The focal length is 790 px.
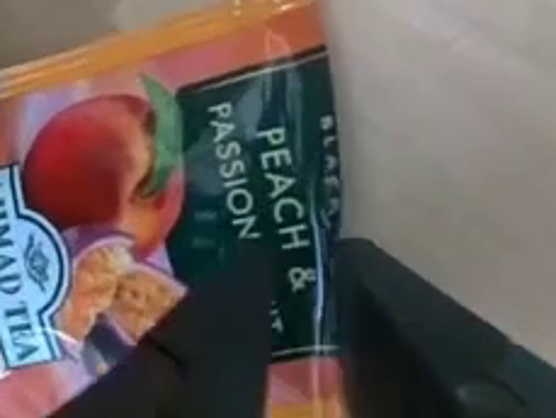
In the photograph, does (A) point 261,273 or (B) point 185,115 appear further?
(B) point 185,115

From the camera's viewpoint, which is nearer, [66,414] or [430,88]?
[66,414]

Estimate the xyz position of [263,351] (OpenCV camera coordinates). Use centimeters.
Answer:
(-0.2, 1.5, 8.7)

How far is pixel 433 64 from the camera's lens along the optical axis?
103 mm

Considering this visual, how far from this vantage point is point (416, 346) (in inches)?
2.92

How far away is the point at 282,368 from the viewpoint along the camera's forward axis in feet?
0.360

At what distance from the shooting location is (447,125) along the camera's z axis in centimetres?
10.3

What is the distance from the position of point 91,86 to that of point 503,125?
59 mm

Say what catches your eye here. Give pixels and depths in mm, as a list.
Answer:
- sachet (115,232): 116 mm

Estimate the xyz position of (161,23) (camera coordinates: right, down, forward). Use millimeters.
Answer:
(-17, -27, 114)

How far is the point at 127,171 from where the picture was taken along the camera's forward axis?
4.52 inches

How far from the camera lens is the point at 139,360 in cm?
7.2

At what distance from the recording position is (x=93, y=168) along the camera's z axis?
11.6 centimetres

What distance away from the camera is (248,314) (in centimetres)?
8.3

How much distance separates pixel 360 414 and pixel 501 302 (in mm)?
23

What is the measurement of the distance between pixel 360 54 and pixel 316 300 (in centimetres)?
3.3

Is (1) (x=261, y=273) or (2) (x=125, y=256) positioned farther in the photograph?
(2) (x=125, y=256)

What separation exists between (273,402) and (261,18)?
0.053 metres
